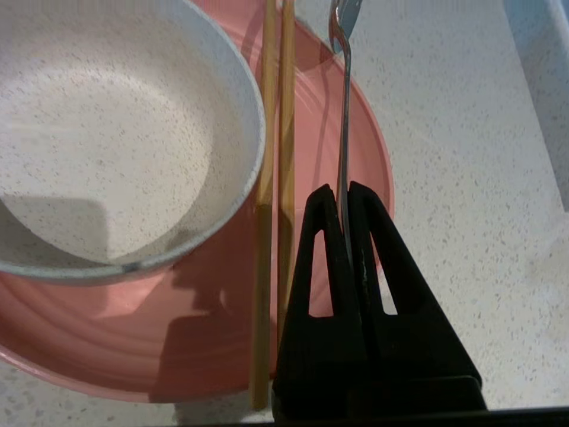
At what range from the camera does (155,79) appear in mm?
181

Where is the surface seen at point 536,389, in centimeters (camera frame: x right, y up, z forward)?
(16.4, -11.5, 23.4)

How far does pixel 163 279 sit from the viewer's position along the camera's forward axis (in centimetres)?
16.4

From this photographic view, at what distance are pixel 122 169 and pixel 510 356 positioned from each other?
0.816ft

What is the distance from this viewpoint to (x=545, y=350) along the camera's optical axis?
24.8cm

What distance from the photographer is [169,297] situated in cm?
16.3

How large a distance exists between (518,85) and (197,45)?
32.1 cm

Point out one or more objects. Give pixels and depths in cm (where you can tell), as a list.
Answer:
- silver spoon (344, 107)
- pink plate (315, 149): 20.9 cm
- white counter (499, 208): 27.5 cm
- cream bowl (96, 136): 16.9 cm

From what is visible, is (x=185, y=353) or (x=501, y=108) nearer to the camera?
(x=185, y=353)

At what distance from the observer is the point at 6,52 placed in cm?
15.3

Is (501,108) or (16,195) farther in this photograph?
(501,108)

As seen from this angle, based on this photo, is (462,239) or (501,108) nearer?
(462,239)

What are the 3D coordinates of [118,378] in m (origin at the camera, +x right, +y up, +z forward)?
(-0.057, -0.057, 0.135)

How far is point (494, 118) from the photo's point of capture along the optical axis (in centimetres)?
31.0

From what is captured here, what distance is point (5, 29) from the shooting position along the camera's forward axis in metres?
0.15

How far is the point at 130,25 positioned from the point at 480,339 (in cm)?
24.9

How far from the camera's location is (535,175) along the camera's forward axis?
0.31 m

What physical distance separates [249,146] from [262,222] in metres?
0.03
